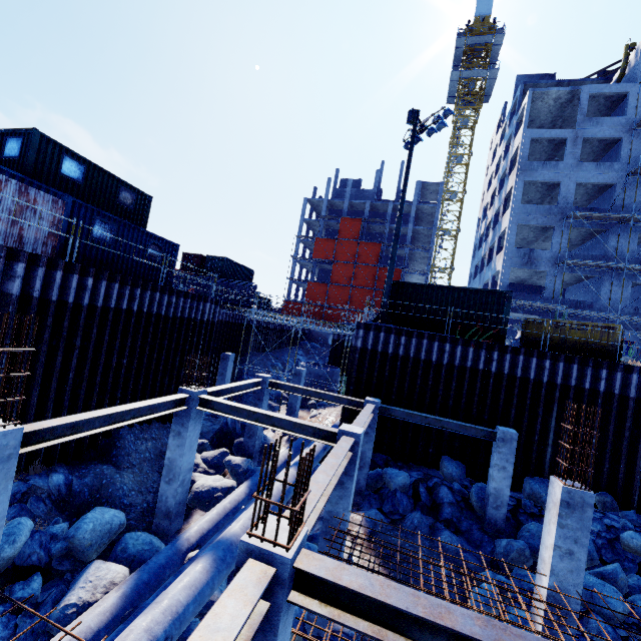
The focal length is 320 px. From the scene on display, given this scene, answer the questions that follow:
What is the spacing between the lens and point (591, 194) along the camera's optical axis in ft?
98.9

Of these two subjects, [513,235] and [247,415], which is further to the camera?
[513,235]

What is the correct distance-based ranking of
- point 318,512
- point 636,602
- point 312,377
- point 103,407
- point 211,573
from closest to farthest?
point 318,512 < point 211,573 < point 636,602 < point 103,407 < point 312,377

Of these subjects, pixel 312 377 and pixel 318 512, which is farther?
pixel 312 377

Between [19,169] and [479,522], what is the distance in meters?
22.4

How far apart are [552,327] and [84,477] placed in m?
20.1

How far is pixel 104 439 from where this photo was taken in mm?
12312

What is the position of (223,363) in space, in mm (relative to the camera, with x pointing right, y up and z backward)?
(-6201, -2731, -20562)

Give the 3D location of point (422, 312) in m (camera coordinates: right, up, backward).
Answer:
(5.26, 0.39, -16.59)

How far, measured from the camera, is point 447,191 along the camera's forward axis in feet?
135

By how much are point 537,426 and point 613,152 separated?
30.5m

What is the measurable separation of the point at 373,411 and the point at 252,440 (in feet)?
18.2

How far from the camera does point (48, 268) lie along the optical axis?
9.62 m

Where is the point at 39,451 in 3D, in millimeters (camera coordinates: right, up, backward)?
(-8800, -4094, -10039)

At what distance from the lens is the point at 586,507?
22.2 ft

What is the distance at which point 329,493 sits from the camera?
5867mm

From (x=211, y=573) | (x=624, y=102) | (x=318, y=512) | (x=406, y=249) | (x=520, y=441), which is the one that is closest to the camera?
(x=318, y=512)

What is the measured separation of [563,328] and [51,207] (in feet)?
71.7

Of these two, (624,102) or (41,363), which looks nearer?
(41,363)

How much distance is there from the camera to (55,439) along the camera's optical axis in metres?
6.09

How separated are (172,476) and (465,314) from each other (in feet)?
45.9

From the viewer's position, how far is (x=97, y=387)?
11.6 m

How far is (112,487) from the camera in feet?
34.3
